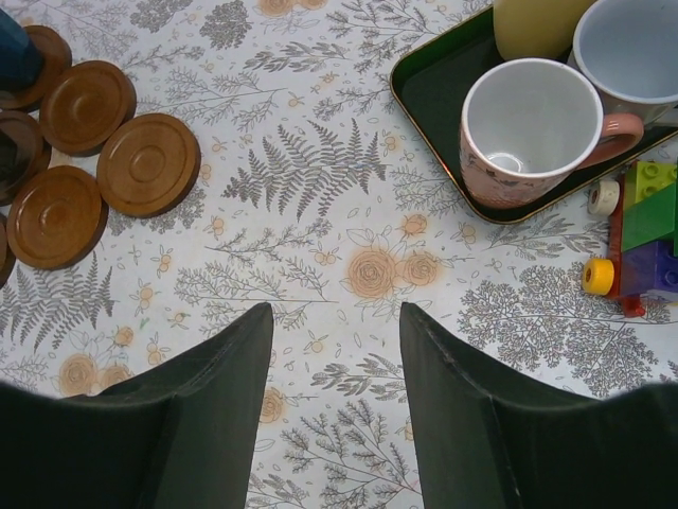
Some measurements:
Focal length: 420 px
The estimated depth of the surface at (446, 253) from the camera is 13.7 inches.
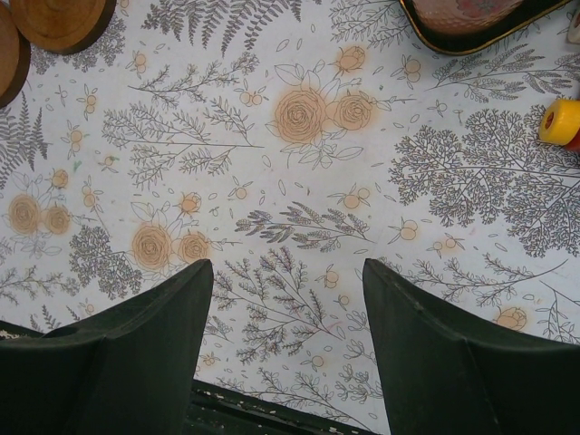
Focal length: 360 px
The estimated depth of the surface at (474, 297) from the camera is 9.9 inches.
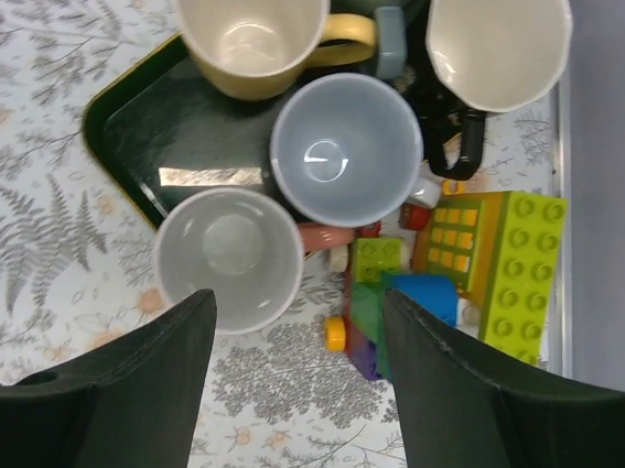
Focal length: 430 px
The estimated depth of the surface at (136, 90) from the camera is 12.2 inches.
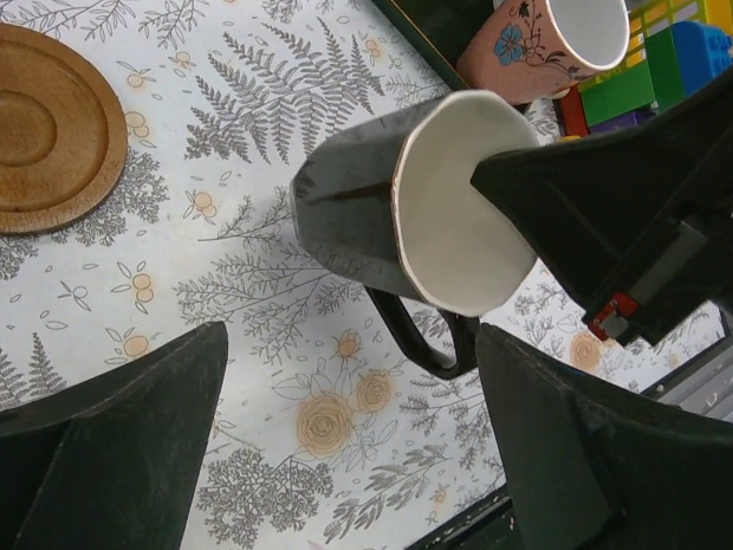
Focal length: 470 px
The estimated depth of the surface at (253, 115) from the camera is 11.9 inches.
